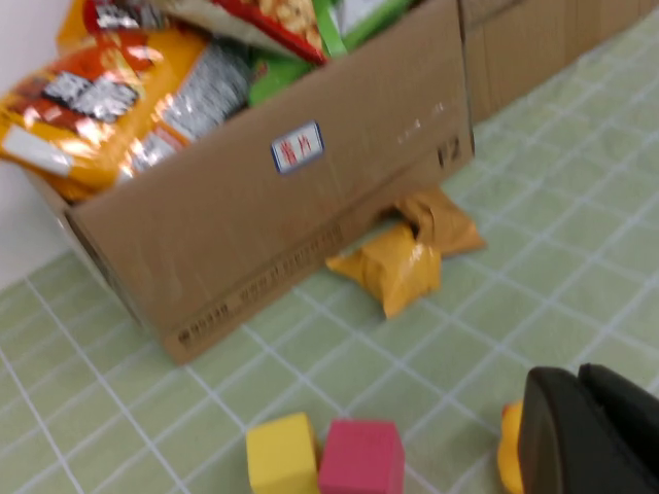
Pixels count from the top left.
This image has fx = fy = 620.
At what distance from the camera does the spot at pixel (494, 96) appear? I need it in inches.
The spot at pixel (494, 96) sits about 21.5 inches away.

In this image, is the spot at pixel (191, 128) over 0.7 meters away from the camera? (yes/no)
no

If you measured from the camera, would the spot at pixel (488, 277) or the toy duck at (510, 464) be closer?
The toy duck at (510, 464) is in front.

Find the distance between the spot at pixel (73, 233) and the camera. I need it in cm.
Somewhere near 37.7 centimeters.

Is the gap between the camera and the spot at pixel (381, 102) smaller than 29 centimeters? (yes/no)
no

